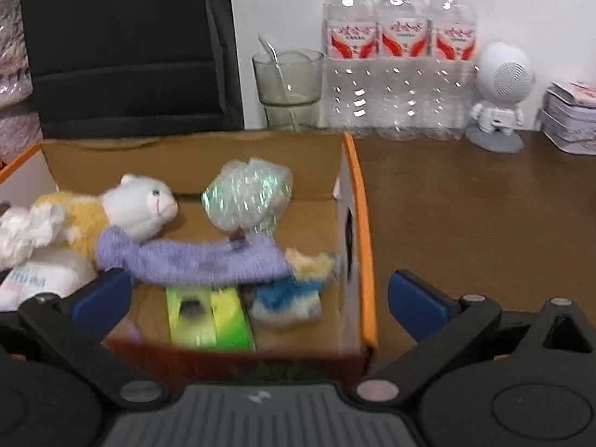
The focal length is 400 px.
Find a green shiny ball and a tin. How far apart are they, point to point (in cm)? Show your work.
Green shiny ball: at (250, 196), depth ≈ 32.1 cm
Tin: at (583, 117), depth ≈ 40.6 cm
Difference across the image ≈ 44.4 cm
Depth difference = 40.6 - 32.1 = 8.5 cm
Total distance = √(difference across the image² + depth difference²) = √(44.4² + 8.5²) = 45.2 cm
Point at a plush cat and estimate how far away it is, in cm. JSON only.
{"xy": [136, 204], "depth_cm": 32.4}
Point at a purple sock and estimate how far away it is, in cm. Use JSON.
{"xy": [201, 261], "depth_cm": 27.8}
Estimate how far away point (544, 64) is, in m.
0.459
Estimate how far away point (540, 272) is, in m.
0.269
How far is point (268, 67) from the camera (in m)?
0.463
